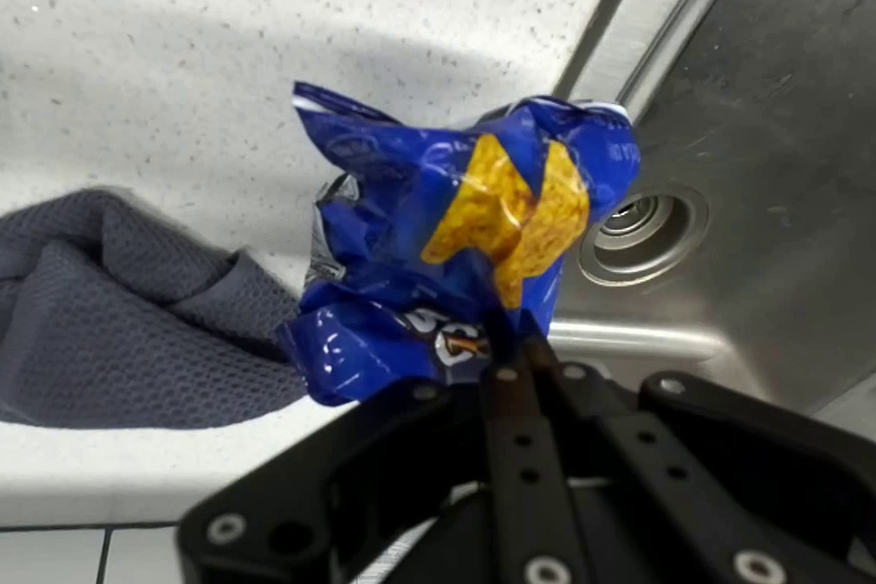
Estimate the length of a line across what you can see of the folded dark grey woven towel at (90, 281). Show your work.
True size ~ 10.7 cm
Edges: (90, 188), (90, 429)
Size in pixels = 429 - 188 = 241 px
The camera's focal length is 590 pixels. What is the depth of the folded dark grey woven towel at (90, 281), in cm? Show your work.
Distance from the camera = focal length * true size / size in pixels = 590 * 10.7 / 241 = 26.2 cm
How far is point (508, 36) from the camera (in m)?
0.23
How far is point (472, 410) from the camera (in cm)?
12.4
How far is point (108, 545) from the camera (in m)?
0.47
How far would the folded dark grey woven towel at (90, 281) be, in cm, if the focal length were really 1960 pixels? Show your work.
Distance from the camera = focal length * true size / size in pixels = 1960 * 10.7 / 241 = 87.0 cm
